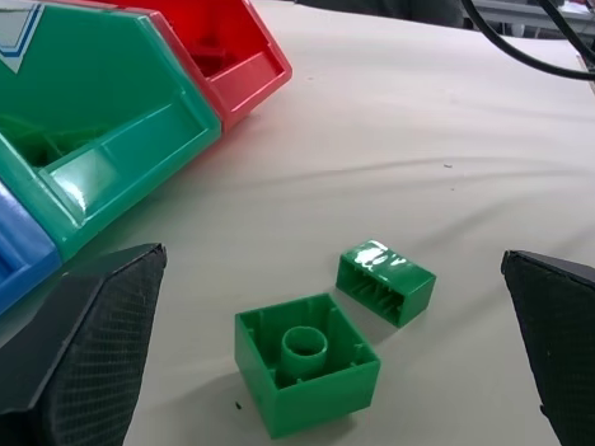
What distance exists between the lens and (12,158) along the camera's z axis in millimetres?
156

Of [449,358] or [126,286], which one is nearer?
[126,286]

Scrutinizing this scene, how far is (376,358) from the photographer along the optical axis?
0.443 ft

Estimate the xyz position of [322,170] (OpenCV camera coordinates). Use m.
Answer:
(0.014, -0.030, 0.286)

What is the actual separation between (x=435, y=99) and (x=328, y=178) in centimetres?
18.8

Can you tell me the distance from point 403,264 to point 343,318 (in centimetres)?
5.3

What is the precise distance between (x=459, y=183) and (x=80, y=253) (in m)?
0.203

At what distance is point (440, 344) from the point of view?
17.8cm

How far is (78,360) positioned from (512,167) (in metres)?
0.303

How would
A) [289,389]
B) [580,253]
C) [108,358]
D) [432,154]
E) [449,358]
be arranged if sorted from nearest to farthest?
[108,358] → [289,389] → [449,358] → [580,253] → [432,154]

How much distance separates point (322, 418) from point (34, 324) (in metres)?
0.094

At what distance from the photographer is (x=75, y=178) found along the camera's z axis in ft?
0.569

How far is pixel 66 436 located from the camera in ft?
0.199

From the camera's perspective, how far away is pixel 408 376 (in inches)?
6.46

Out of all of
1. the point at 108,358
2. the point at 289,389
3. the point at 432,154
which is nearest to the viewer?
the point at 108,358

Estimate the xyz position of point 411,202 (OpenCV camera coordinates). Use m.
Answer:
(0.060, -0.011, 0.264)

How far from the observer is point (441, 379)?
0.164m

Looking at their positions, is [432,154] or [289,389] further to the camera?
[432,154]

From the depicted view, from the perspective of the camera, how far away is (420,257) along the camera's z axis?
22.3 cm

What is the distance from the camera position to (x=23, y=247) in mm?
143

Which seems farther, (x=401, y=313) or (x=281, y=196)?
(x=281, y=196)

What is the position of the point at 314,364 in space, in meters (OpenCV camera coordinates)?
(0.005, 0.039, 0.138)

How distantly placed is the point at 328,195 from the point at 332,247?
0.046 meters
